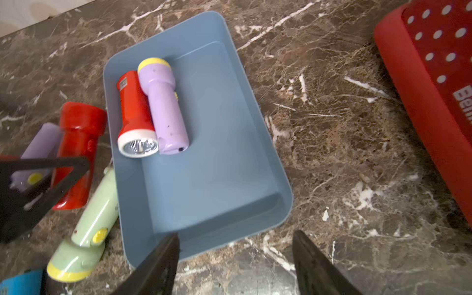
[INFO] the blue-grey storage box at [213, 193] along-axis offset from the fingertips: 10.3 cm.
[INFO] fingertip plane to the lilac flashlight at [154, 71]: 17.1 cm.
[INFO] L/R offset from the fingertips to the marble: Right: 15.4 cm.
[INFO] the lilac flashlight at [154, 71] lateral displacement from the fingertips: Left: 10.7 cm.
[INFO] wrist-cam fingertip alignment to the pale green flashlight at [74, 260]: Left: 18.1 cm, down: 10.1 cm.
[INFO] camera depth of the pale green flashlight at [74, 260]: 18.4 cm.
[INFO] the blue-grey storage box side relative to gripper (left/right): Left.
